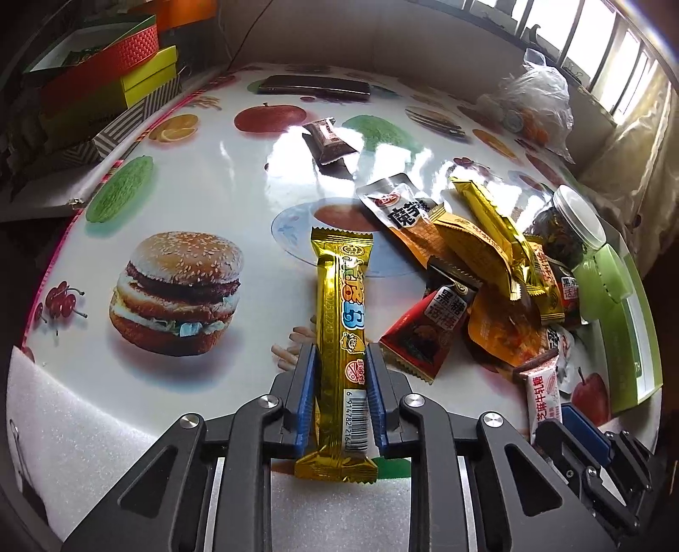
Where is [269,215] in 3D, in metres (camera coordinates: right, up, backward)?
(-0.046, 0.047, -0.169)

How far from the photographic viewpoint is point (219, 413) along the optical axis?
0.355 feet

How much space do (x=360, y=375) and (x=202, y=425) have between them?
0.216 feet

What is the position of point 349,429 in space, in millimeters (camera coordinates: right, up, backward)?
(5, -59, -95)

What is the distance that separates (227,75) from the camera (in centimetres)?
33.4

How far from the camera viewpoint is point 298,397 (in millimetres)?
81

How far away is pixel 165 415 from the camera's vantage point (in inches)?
3.99

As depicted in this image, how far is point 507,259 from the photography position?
0.481 ft

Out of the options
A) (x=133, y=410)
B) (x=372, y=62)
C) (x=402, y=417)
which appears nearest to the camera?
(x=402, y=417)

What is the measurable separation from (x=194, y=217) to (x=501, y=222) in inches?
8.89

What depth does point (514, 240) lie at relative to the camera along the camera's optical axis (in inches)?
6.06

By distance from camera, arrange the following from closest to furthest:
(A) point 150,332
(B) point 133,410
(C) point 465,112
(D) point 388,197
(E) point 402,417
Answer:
(E) point 402,417
(B) point 133,410
(A) point 150,332
(D) point 388,197
(C) point 465,112

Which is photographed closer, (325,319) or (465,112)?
(325,319)

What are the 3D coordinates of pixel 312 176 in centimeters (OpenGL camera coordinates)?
(-1.9, 8.7, -19.5)

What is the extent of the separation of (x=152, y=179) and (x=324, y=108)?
212 mm

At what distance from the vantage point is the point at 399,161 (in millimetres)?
222

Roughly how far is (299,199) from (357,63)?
47.1cm

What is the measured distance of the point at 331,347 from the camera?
10.9 centimetres

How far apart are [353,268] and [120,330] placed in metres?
0.14

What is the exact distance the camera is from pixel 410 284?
0.16 metres

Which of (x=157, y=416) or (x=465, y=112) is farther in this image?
(x=465, y=112)

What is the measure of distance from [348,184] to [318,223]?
50mm
